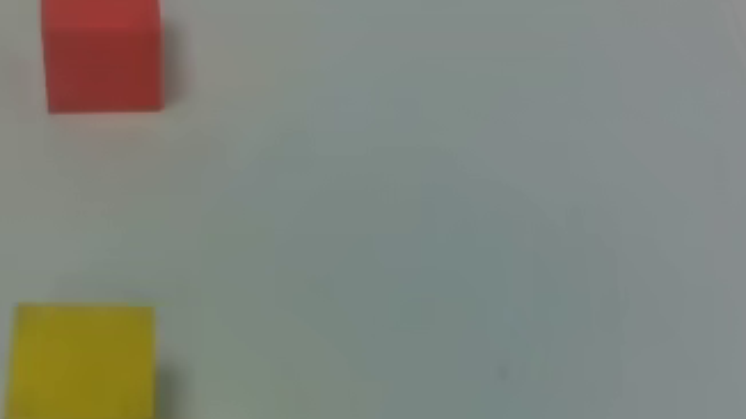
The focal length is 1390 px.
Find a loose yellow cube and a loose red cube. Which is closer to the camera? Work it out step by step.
Loose yellow cube: pixel (83, 397), depth ≈ 38.3 cm
Loose red cube: pixel (101, 28), depth ≈ 47.6 cm
Compare the depths: 38.3 < 47.6
Closer to the camera: loose yellow cube
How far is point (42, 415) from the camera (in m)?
0.379
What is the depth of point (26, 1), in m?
0.542
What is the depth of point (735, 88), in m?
0.541
